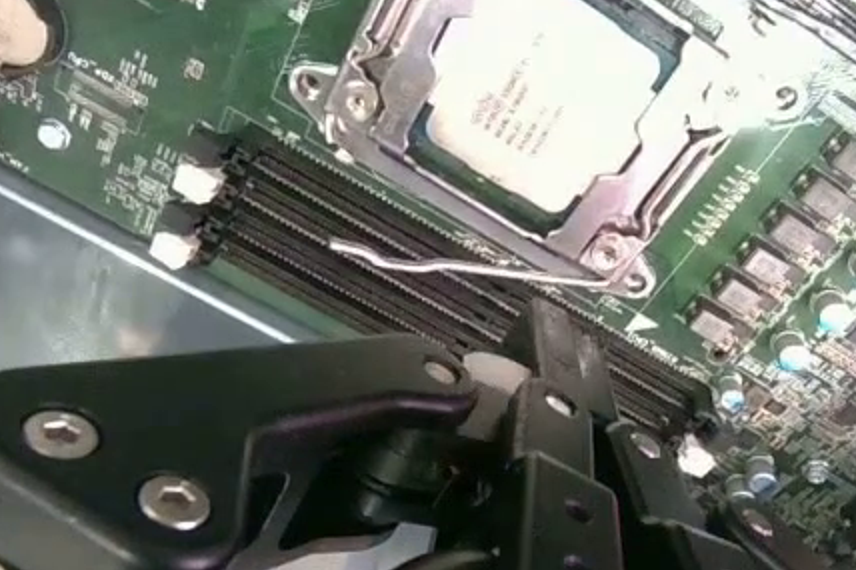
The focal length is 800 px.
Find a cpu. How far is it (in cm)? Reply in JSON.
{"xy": [529, 93], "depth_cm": 17.7}
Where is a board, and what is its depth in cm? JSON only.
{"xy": [123, 67], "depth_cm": 19.1}
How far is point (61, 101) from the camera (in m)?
0.20
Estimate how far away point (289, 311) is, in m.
0.22
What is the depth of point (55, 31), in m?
0.18
